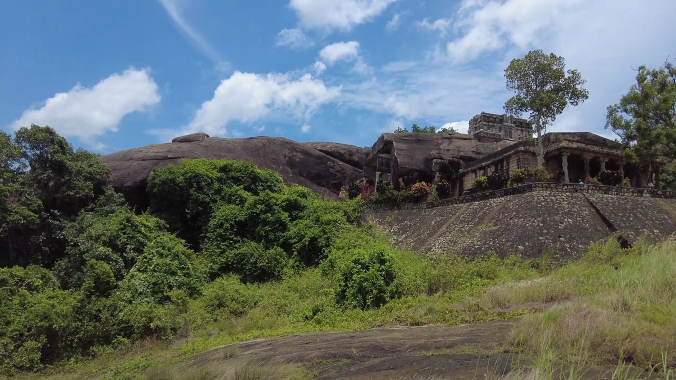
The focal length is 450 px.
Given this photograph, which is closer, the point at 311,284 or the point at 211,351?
the point at 211,351

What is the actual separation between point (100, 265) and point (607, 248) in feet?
50.4

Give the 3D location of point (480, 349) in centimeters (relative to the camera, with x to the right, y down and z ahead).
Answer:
(175, 195, 548)

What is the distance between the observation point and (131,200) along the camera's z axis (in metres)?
24.6

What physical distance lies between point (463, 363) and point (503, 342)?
3.06 ft

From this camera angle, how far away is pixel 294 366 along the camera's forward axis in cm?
561

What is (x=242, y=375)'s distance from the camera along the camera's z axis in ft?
16.9

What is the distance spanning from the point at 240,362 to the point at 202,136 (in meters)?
27.7

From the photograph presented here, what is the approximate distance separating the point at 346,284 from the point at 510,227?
6.06 metres

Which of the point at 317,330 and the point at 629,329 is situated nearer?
the point at 629,329

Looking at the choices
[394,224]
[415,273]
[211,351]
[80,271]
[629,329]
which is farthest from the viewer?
[394,224]

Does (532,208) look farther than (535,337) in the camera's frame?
Yes

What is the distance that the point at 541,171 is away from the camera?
1781 cm

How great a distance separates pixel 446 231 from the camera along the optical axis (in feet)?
55.3

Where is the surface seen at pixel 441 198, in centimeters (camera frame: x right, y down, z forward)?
(523, 41, 2250)

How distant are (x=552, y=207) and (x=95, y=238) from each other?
16.6 m

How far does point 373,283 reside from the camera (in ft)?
38.1

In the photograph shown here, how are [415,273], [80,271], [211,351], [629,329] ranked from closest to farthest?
1. [629,329]
2. [211,351]
3. [415,273]
4. [80,271]

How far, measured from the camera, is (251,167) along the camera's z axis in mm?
22875

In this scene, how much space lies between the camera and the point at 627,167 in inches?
884

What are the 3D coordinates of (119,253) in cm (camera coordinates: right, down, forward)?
(-815, 235, 1664)

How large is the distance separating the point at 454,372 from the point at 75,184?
2177 cm

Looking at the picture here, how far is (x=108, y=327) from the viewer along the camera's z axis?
12133 millimetres
